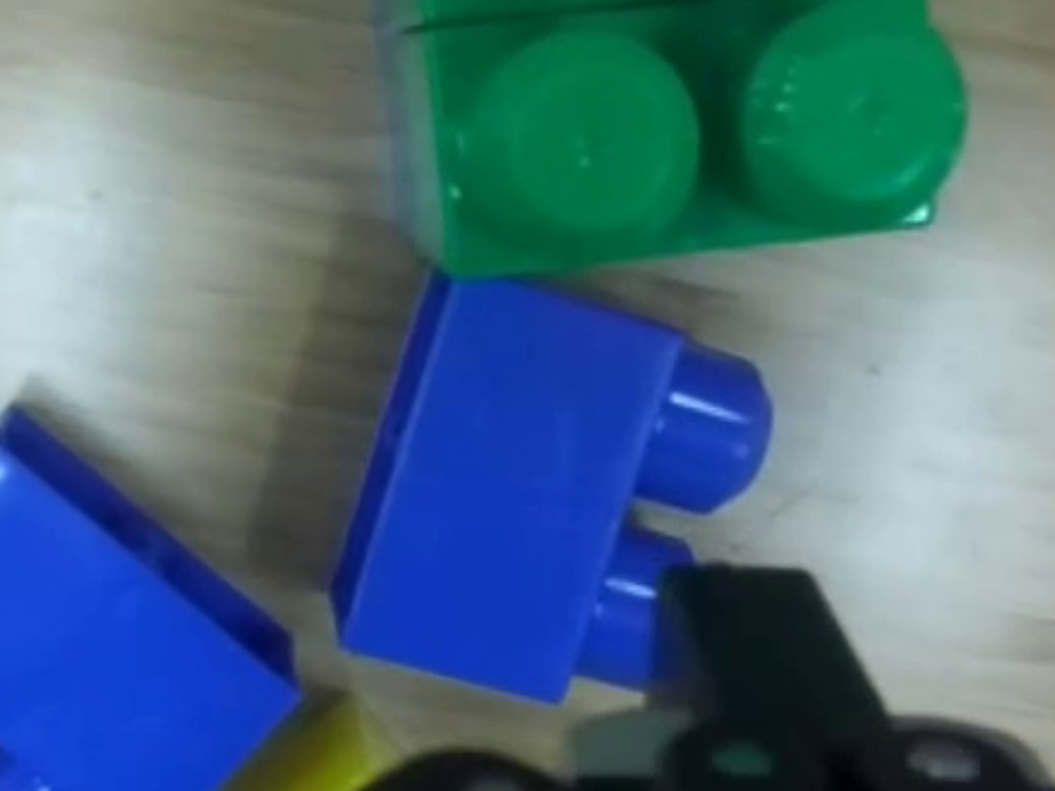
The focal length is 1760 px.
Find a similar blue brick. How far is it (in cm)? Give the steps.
Position in the image: (567, 413)
Opposite edges: (495, 686), (611, 313)
Apparent size = sqrt((611 - 495)**2 + (686 - 313)**2) = 391 px
Actual size ~ 6.0 cm
Depth = focal length * actual size / apparent size = 1760 * 6.0 / 391 = 27.0 cm
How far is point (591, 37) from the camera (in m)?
0.195
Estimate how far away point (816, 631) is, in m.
0.154
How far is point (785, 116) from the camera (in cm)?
19.6
